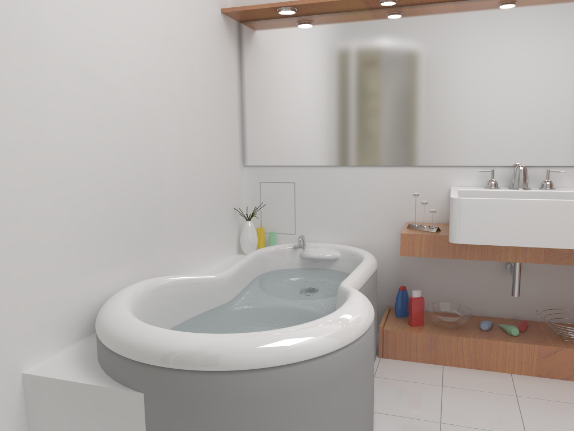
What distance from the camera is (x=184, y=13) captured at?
246cm

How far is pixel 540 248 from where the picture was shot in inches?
95.2

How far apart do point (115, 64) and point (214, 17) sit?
0.98m

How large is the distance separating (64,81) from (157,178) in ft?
2.16

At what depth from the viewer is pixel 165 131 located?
7.65 feet

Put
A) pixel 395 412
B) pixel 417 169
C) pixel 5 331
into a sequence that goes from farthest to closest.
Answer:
1. pixel 417 169
2. pixel 395 412
3. pixel 5 331

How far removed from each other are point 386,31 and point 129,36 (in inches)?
57.9

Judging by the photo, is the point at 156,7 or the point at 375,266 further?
the point at 375,266

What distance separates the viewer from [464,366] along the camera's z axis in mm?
2620

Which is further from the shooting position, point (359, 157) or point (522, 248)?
point (359, 157)

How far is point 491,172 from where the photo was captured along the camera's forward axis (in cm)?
270

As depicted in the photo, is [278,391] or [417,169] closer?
[278,391]

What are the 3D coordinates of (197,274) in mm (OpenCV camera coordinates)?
(-483, 314, 2668)

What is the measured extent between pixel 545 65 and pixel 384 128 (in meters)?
0.89

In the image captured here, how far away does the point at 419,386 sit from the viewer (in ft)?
8.00

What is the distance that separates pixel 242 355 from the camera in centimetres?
138

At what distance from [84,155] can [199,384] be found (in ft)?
3.14

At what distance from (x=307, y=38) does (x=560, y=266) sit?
1.93 m

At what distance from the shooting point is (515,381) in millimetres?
2474

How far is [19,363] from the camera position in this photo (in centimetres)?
157

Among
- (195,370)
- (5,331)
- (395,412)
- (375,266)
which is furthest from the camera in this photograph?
(375,266)

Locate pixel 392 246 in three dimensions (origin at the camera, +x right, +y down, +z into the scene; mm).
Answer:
(635, 185, 3004)

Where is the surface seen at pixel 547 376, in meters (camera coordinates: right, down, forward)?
(1.31, 0.81, 2.50)
